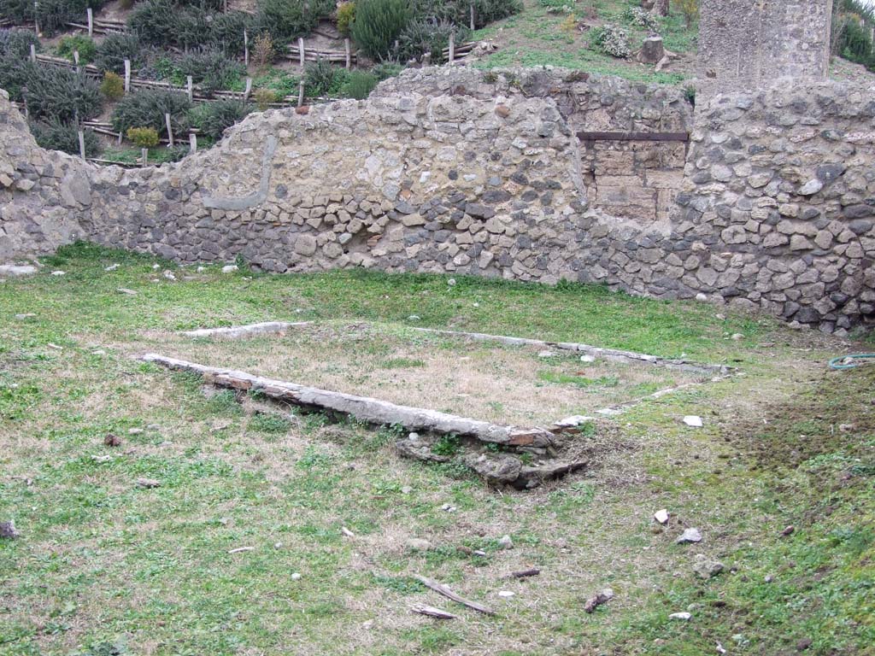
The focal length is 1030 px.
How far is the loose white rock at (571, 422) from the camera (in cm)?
619.5
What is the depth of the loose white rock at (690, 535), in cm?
483.2
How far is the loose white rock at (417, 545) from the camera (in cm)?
494.1
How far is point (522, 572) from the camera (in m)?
4.66
